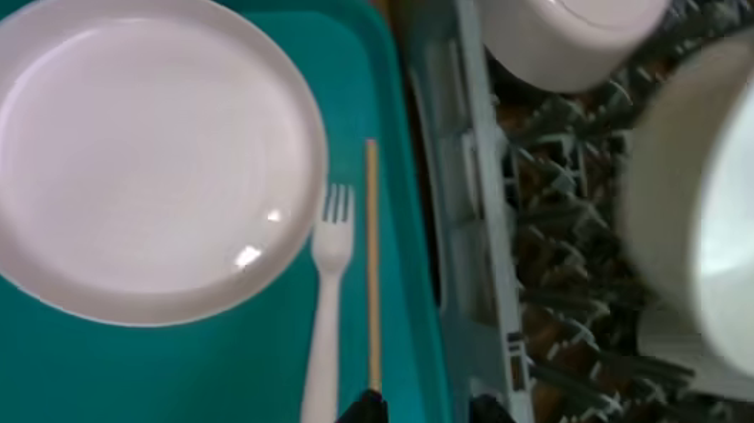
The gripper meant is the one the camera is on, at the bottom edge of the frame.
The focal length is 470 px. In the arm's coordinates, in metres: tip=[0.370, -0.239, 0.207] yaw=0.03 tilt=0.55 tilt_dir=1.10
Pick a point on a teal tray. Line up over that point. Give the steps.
Teal tray: pixel (128, 416)
Where the gripper would land: (335, 309)
Gap right in the image: about -0.116 m
Gap up in the image: about -0.061 m
Image right, in the arm's axes = (cos(yaw), sin(yaw)) = (cos(0.03), sin(0.03)) = (1.000, 0.030)
Image up, in the arm's axes = (-sin(yaw), cos(yaw)) = (-0.030, 1.000)
Move = gap right * image right + gap up * image up = -0.116 * (1.000, 0.030) + (-0.061) * (-0.030, 1.000) = (-0.114, -0.064) m
New position = tip + move = (0.370, -0.239) + (-0.114, -0.064) = (0.256, -0.303) m
Distance to move = sqrt((-0.114)^2 + (-0.064)^2) = 0.131 m
Lined up before the move (within 0.02 m)? 0.131 >= 0.02, so no
